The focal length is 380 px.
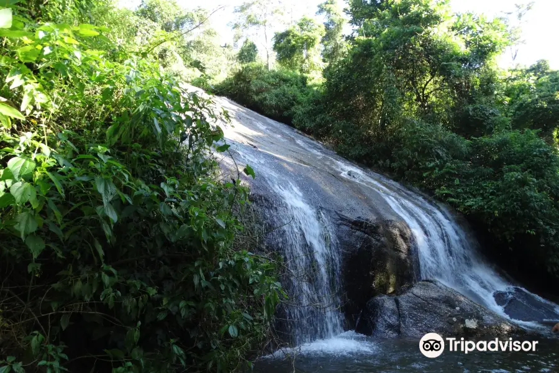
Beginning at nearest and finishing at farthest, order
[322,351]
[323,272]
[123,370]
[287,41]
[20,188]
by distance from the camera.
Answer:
[20,188] → [123,370] → [322,351] → [323,272] → [287,41]

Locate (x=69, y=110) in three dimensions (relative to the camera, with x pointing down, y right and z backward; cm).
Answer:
(-61, -169, -303)

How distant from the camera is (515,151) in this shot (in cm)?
1063

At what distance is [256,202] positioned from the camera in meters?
5.65

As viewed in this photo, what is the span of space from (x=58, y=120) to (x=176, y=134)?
38.0 inches

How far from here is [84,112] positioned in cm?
310

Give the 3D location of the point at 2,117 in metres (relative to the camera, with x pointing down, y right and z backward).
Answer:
(-0.33, -1.32, -1.80)

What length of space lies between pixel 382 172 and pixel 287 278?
7.98m

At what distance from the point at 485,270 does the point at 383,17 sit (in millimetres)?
10119

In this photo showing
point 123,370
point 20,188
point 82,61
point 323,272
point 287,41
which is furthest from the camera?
point 287,41

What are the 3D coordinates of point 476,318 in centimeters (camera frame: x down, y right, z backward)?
(219, 327, -624)

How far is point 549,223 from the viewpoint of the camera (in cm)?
929

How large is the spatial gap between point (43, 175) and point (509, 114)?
47.2 feet

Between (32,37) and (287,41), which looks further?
(287,41)

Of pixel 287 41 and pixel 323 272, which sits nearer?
pixel 323 272

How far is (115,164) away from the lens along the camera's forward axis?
2391 mm

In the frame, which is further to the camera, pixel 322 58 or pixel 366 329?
pixel 322 58

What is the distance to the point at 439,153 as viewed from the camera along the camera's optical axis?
11.5m

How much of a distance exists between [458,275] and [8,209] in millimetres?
8613

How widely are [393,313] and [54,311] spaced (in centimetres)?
524

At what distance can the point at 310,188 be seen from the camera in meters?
7.40

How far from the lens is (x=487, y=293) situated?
837 cm

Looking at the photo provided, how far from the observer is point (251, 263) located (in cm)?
301
